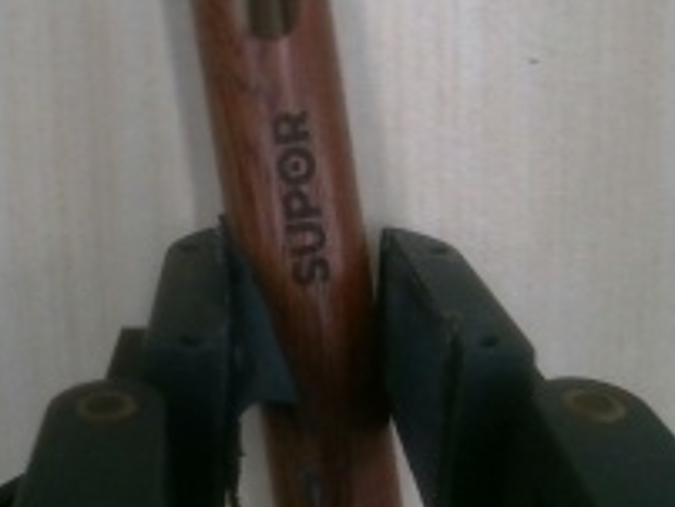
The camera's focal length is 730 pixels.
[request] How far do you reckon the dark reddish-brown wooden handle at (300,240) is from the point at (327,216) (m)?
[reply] 0.004 m
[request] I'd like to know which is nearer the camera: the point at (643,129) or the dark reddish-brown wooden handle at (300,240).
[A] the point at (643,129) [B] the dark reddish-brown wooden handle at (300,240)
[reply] B
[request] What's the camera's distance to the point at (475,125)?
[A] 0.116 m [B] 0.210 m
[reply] A
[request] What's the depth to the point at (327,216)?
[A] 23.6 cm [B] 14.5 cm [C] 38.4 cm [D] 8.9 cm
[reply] D
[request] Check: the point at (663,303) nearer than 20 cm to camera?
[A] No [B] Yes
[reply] B
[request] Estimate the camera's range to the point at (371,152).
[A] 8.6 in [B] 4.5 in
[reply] B
